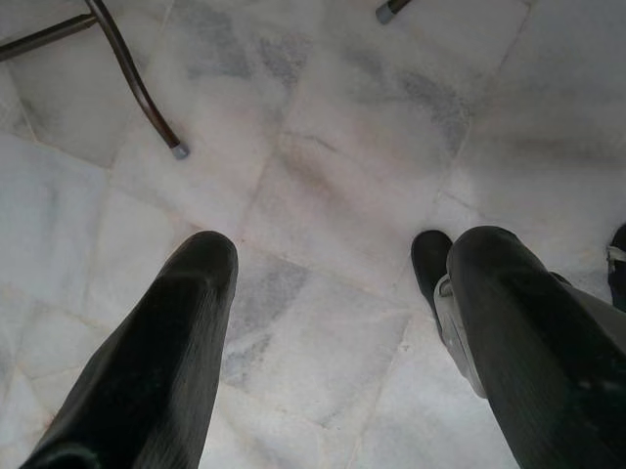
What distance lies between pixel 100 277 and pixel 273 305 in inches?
12.30

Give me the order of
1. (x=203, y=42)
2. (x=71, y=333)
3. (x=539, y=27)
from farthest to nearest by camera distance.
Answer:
(x=71, y=333), (x=203, y=42), (x=539, y=27)

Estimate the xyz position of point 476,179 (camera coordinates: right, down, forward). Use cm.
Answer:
(23.5, -8.0, 58.2)

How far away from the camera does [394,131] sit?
596 millimetres

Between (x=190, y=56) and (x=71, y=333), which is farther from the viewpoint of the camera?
(x=71, y=333)

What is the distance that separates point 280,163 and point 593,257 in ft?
1.565

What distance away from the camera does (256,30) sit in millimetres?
616

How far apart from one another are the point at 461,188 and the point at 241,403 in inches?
19.19

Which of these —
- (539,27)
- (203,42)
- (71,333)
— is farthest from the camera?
(71,333)

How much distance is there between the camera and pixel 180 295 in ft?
0.232

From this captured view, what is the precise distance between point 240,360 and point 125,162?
38.0 centimetres

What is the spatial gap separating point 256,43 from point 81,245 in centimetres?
45.3

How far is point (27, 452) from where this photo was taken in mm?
738

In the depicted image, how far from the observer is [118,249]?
67.8 centimetres

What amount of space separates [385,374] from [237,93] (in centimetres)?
49.7

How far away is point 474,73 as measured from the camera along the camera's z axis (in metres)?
0.575

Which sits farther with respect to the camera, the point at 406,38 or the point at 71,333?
the point at 71,333

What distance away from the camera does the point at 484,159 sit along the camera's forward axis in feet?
1.901

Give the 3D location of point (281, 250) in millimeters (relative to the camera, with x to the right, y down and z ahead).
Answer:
(-55, 27, 630)

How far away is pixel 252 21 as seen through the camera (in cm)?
61.6

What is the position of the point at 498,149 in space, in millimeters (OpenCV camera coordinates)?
(264, -121, 576)

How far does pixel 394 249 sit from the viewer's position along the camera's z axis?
23.75 inches
